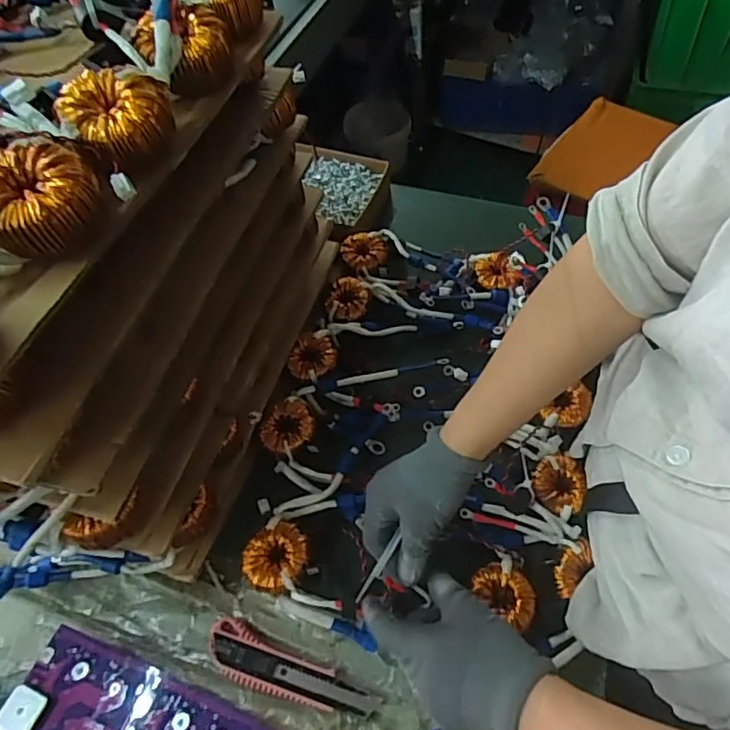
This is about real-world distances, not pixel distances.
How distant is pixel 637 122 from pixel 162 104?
1.221 m

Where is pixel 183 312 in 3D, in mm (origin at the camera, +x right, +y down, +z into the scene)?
(-132, -40, 405)

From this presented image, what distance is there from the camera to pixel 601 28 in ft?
5.764

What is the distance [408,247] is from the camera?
717 millimetres

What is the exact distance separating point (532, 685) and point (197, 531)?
0.965 feet

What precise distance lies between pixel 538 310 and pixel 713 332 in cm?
14.6

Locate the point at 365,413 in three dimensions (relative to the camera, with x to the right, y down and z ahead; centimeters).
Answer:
(0.1, 5.1, 59.7)

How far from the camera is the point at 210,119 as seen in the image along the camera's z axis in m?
0.378

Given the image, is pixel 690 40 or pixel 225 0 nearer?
pixel 225 0

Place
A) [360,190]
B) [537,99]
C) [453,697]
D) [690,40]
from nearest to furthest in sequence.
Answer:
1. [453,697]
2. [360,190]
3. [690,40]
4. [537,99]

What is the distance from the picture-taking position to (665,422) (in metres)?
0.323

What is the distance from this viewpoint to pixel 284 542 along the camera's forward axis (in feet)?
1.709

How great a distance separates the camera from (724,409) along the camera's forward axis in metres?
0.257

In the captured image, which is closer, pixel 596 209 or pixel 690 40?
pixel 596 209

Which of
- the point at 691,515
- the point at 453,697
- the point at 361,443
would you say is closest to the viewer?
the point at 691,515

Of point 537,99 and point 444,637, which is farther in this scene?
point 537,99

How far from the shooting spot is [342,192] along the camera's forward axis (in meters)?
0.741

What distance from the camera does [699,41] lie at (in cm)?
135.1

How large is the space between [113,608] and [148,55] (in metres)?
0.473

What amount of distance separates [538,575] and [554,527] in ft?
0.144

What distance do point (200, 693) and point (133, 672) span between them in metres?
0.060

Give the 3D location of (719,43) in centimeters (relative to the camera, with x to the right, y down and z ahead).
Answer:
(94.0, -85.2, 132.9)

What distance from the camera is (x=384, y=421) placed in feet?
1.968
